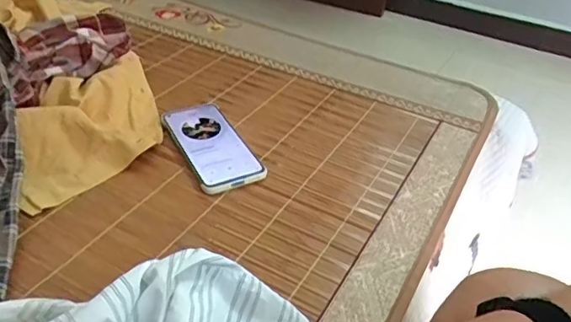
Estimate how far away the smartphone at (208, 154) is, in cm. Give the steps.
Edge pixels: (191, 107), (239, 187)
Physical size across the line of sight ≈ 10.9 cm
Size in pixels = √((239 − 191)² + (187 − 107)²) = 93 px
Focal length ≈ 520 px
Depth = focal length × physical size ÷ size in pixels = 520 × 10.9 ÷ 93 = 60.9 cm
